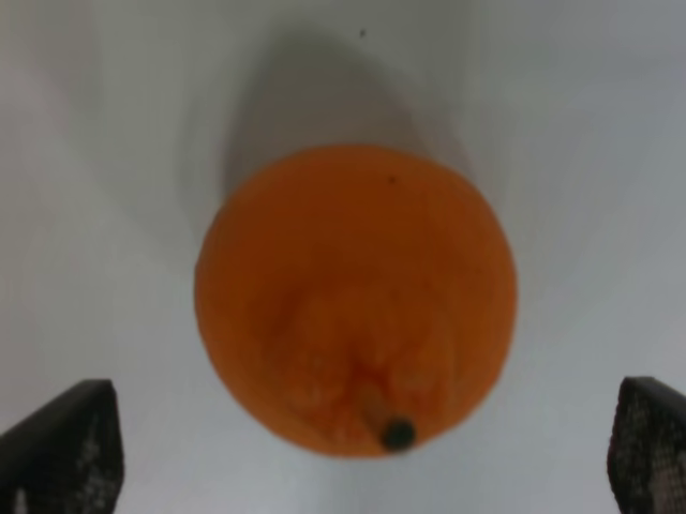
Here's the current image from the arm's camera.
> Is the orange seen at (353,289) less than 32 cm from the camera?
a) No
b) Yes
b)
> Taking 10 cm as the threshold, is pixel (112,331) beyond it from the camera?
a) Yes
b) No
a)
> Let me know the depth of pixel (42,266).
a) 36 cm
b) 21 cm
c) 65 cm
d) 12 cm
b)
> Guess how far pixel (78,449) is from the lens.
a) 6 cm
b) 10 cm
b)
